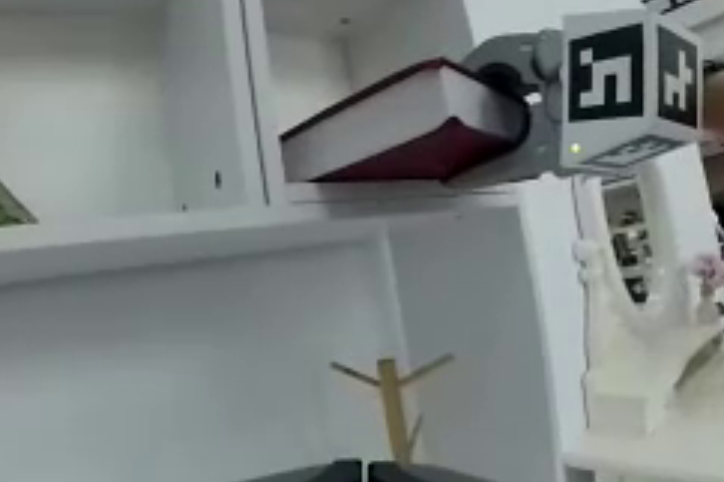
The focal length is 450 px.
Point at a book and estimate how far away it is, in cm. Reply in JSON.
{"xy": [429, 118], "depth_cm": 27.8}
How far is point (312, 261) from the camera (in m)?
0.591
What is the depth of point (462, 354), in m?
0.565
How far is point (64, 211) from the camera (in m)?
0.434
